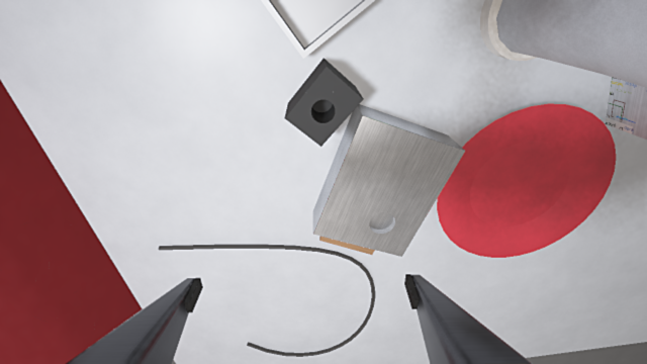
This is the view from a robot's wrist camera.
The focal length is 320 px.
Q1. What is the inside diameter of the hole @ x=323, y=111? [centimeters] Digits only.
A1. 2

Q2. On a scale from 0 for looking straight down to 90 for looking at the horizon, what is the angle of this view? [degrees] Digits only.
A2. 28

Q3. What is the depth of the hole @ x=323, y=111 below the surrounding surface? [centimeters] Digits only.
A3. 4

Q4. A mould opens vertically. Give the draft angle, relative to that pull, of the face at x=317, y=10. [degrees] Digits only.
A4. 90

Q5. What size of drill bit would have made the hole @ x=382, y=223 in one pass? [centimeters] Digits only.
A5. 3

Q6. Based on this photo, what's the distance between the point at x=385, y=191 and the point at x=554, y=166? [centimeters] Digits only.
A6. 23

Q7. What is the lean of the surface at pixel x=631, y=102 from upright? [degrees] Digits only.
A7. 0

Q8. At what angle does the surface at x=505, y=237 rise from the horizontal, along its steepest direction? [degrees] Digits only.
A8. 16

